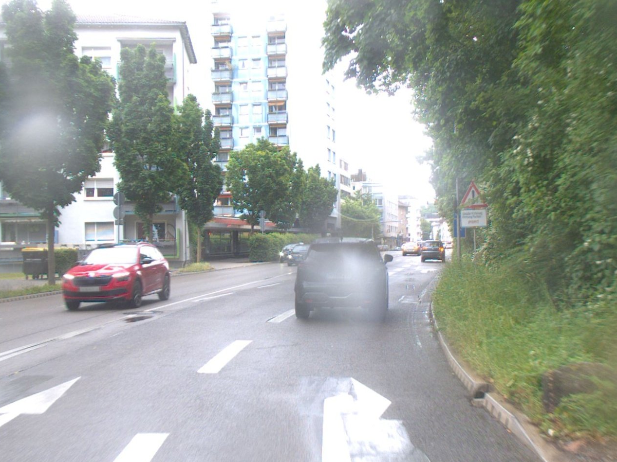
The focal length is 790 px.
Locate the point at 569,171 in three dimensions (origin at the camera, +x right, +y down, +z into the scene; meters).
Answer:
(3.32, -0.73, 10.05)

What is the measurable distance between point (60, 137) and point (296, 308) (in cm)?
1543

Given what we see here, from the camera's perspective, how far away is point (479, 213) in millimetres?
22602

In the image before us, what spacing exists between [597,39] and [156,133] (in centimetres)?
3427

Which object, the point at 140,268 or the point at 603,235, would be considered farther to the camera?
the point at 140,268

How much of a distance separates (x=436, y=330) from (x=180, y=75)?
4207cm

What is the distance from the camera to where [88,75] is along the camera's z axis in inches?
1120

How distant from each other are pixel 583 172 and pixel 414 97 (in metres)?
34.1

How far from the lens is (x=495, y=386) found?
7.92m

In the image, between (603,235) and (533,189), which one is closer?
(603,235)

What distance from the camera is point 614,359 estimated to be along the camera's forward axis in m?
7.23

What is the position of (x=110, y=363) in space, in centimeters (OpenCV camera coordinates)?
(-249, 159, 986)

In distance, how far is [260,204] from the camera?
66.6 meters

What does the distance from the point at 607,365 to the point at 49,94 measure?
24.3 metres

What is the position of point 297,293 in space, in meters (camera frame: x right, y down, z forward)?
(-0.21, 1.12, 14.86)

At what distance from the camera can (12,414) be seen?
7072mm

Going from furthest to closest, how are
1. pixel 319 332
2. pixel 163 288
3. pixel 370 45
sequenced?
pixel 163 288, pixel 319 332, pixel 370 45

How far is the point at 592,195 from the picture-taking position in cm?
790

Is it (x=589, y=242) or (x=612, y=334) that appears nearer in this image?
(x=612, y=334)

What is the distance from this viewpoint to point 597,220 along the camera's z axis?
9.19m

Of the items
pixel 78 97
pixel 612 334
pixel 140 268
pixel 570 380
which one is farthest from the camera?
pixel 78 97

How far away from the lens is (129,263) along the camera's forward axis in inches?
769

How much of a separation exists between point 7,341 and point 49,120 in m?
16.0
